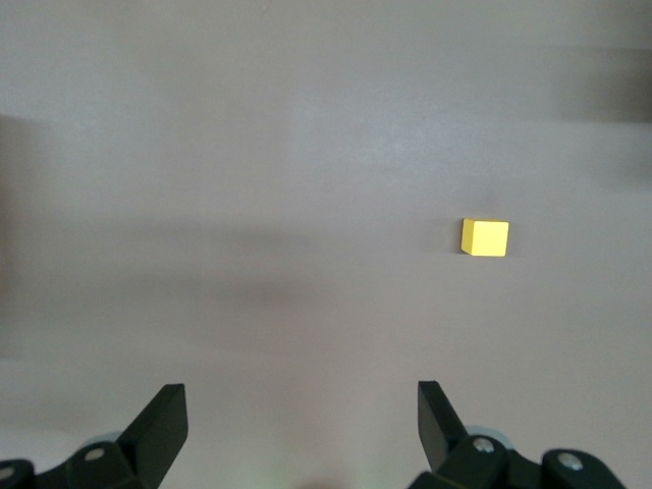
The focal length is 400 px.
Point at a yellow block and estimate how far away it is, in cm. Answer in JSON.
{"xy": [483, 234], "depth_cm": 56.1}
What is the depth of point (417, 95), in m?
0.572
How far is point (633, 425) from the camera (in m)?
0.655
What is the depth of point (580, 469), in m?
0.092
